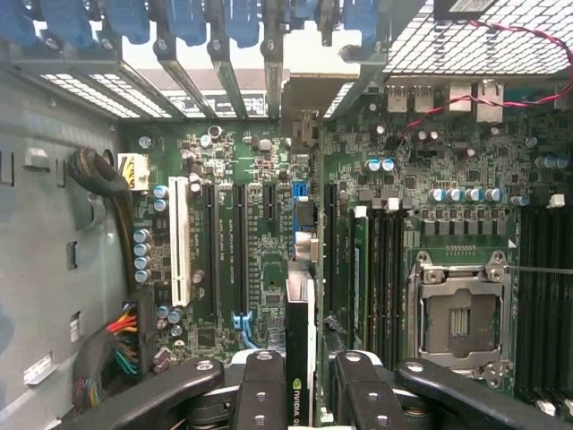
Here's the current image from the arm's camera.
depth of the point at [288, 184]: 24.5 cm
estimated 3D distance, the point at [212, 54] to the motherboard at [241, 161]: 11.3 cm
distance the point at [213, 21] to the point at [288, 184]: 13.1 cm
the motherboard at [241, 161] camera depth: 24.4 cm
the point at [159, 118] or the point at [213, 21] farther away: The point at [159, 118]
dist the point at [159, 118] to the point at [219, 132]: 4.0 cm
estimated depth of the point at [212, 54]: 13.3 cm
